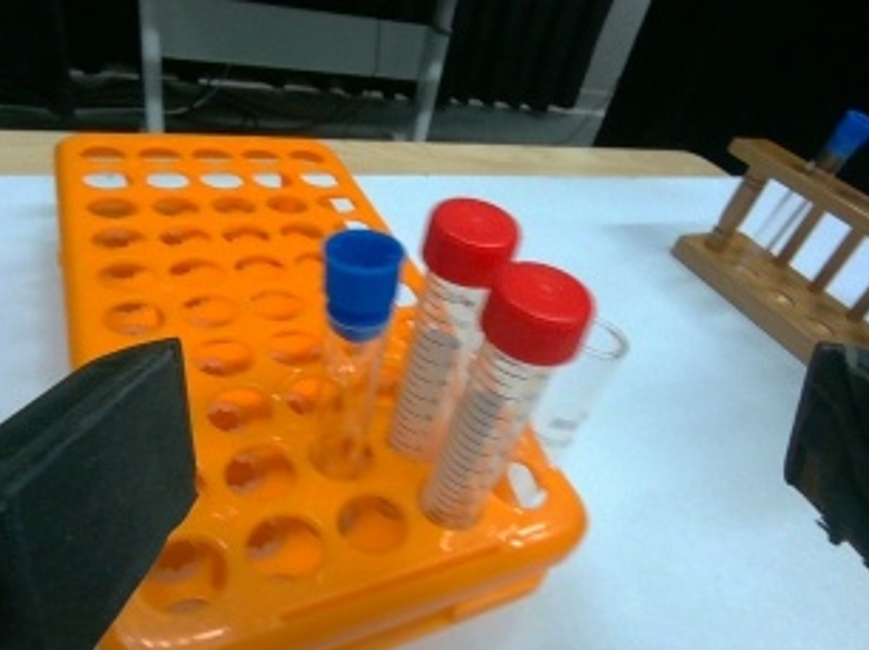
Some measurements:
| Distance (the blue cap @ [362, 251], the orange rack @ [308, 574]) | 0.075 metres |
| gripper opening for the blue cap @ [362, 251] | 0.014 metres |
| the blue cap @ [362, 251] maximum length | 0.023 metres |
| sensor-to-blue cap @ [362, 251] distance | 0.126 metres |
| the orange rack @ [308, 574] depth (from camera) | 0.142 metres |
